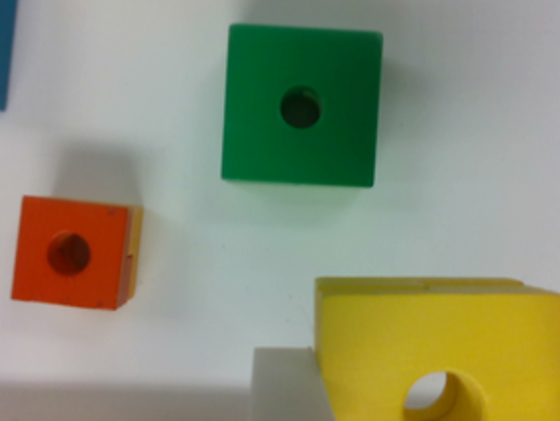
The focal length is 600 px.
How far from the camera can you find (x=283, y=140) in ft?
0.754

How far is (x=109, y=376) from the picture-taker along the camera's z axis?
0.851 ft

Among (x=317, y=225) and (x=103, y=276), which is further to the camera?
(x=317, y=225)

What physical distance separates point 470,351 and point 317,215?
0.145m

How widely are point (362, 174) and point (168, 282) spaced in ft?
0.315

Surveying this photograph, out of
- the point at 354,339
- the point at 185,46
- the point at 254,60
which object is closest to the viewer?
the point at 354,339

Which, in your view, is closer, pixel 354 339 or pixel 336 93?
pixel 354 339

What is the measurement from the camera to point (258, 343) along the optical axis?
26.1 cm

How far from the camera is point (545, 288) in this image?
0.262 meters

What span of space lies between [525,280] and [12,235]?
220 mm

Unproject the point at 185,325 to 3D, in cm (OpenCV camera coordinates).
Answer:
(-4.1, 4.9, 26.0)

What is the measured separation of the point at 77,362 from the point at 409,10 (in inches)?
8.15

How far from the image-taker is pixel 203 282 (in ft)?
0.853

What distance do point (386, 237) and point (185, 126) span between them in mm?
99

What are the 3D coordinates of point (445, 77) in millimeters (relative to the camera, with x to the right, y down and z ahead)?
(71, -57, 261)

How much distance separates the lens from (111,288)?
0.230m

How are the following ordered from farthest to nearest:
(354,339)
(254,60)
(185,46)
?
1. (185,46)
2. (254,60)
3. (354,339)

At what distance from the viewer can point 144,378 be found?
0.260 metres

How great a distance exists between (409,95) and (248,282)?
107mm

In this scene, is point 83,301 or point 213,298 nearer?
point 83,301

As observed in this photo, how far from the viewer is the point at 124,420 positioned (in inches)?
10.21

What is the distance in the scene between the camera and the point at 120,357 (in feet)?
0.851

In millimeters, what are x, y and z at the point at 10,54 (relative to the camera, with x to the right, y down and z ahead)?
(-113, -66, 255)
